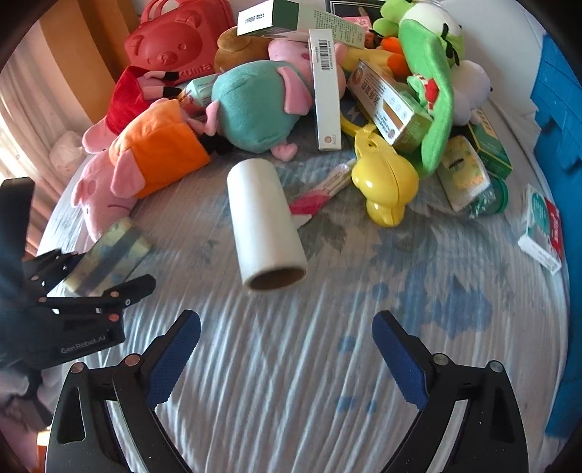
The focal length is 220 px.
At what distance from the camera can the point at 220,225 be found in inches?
7.67

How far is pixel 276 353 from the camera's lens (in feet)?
0.47

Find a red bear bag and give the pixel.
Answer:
[175, 43]

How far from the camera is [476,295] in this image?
0.13 m

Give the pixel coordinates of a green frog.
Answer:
[433, 73]

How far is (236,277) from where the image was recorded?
0.17 m

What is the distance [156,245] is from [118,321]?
4.28 inches

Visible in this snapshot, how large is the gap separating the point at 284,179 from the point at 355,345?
0.16 metres

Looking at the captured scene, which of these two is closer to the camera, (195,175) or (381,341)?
(381,341)

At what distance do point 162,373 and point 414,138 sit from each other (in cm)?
23.4

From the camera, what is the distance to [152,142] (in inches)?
6.90

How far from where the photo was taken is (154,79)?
0.21 m

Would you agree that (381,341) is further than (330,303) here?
No

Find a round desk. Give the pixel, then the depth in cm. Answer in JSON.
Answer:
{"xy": [291, 364], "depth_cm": 13.7}

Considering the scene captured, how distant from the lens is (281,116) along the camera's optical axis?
18.8 cm

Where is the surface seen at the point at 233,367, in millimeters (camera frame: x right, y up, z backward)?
(-37, -84, -140)

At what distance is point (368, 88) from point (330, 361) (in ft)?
0.86

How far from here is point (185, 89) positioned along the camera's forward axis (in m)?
0.20

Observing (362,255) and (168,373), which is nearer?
(168,373)

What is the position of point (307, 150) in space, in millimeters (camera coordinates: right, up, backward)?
(22, 106, -226)
